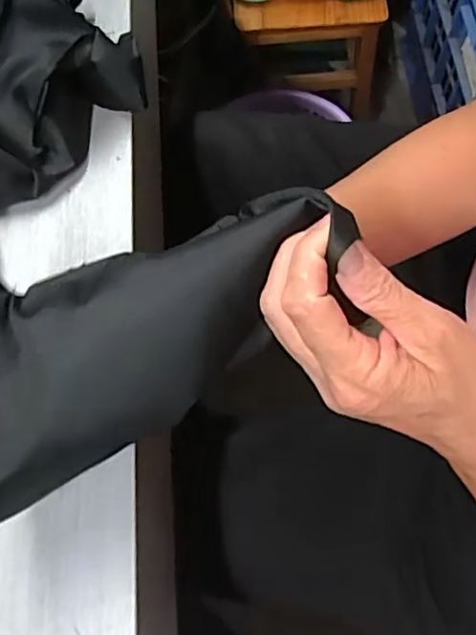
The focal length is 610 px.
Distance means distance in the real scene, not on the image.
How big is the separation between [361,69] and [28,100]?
70.6cm

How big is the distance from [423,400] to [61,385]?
16.0 cm

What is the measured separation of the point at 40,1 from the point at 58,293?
0.24 m

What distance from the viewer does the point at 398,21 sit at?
1.20 m

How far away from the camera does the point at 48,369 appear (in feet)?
0.97

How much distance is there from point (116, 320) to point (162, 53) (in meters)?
0.71

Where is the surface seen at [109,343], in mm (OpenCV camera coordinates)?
(-59, 8, 293)

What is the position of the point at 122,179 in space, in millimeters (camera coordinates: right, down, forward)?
(-87, -106, 447)

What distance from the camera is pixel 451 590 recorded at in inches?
18.62

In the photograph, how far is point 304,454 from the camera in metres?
0.52

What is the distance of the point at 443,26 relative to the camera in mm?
953

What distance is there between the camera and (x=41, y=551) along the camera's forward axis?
39.8 centimetres

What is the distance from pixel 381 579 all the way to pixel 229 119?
1.273ft

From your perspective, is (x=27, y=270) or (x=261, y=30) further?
(x=261, y=30)

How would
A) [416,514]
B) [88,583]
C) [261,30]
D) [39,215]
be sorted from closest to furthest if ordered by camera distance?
[88,583] → [39,215] → [416,514] → [261,30]

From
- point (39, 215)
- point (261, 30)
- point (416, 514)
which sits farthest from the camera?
point (261, 30)

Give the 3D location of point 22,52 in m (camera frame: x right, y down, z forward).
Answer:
(-0.158, -0.193, 0.414)

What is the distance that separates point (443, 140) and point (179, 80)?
660mm

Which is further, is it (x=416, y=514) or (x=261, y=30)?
(x=261, y=30)

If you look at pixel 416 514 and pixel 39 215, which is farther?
pixel 416 514

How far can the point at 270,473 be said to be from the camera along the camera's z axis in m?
0.52

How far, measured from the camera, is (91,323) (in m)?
0.29

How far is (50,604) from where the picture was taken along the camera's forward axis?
0.39 meters
